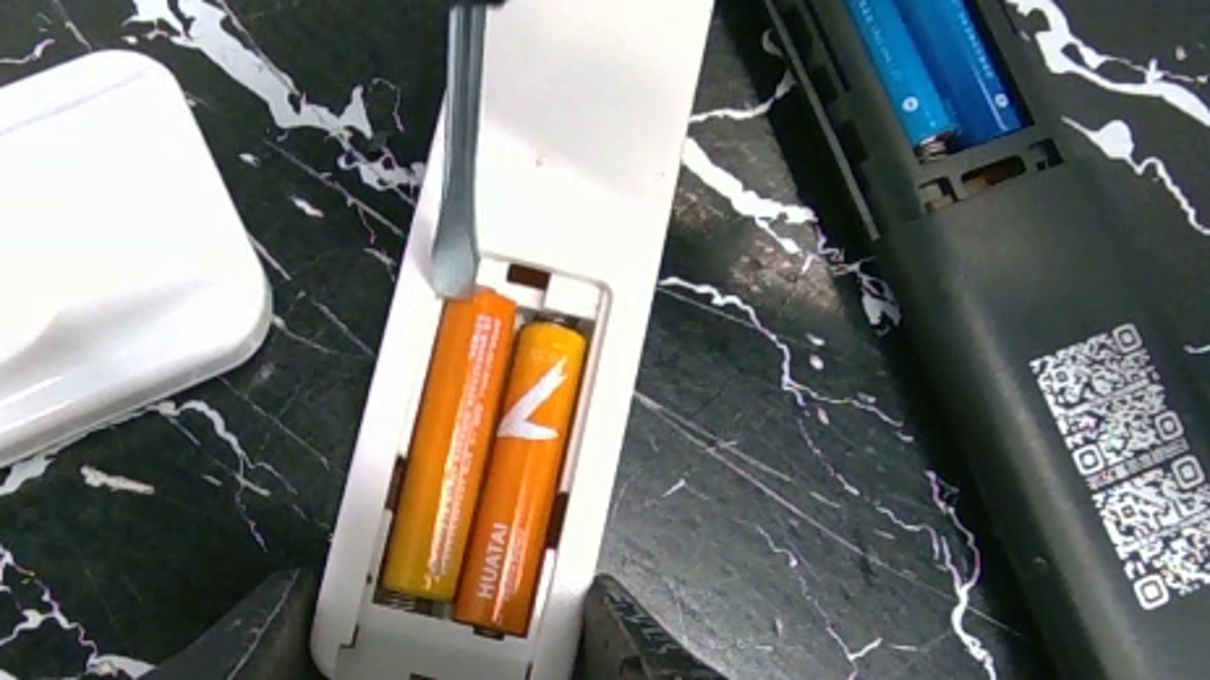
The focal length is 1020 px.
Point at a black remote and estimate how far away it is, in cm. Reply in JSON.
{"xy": [1080, 357], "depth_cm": 15.4}
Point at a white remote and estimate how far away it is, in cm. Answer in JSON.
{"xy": [610, 124], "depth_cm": 14.3}
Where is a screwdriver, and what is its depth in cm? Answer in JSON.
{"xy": [458, 124], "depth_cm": 12.5}
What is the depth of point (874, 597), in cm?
16.1
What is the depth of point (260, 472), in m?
0.15
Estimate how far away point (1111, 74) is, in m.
0.18
